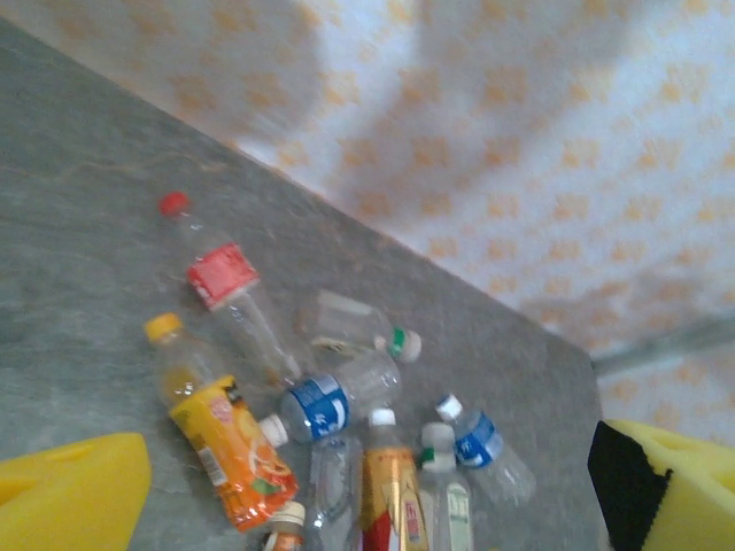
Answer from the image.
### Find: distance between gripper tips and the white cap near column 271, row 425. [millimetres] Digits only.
383

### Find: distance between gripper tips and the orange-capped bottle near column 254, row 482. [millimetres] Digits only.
335

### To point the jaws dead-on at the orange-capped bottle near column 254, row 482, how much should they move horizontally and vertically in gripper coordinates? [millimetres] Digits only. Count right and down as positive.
(-96, 253)

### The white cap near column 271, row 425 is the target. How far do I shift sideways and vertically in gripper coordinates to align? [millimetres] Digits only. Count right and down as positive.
(-95, 256)

